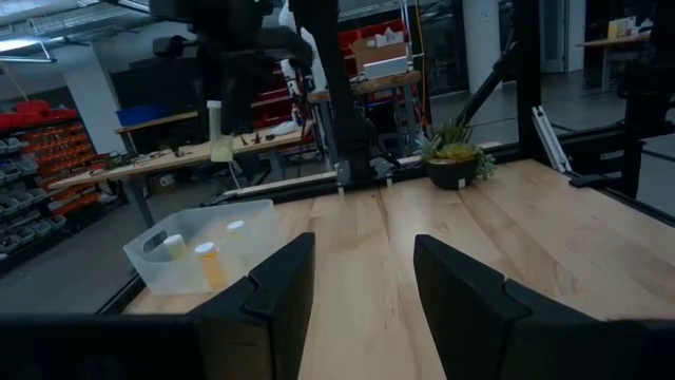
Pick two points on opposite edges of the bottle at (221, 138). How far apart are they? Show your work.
Real span ≈ 6.4 cm
Edges: (218, 102), (223, 162)
Span in pixels = sqrt((223 - 218)^2 + (162 - 102)^2) = 60 px
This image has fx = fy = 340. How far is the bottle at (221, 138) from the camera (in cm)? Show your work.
Depth = focal length * real span / span in pixels = 340 * 6.4 / 60 = 36.3 cm
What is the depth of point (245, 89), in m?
0.339
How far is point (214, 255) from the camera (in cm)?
46.8
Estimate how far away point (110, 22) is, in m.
4.545
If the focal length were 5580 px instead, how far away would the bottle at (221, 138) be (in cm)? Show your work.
Depth = focal length * real span / span in pixels = 5580 * 6.4 / 60 = 595.2 cm
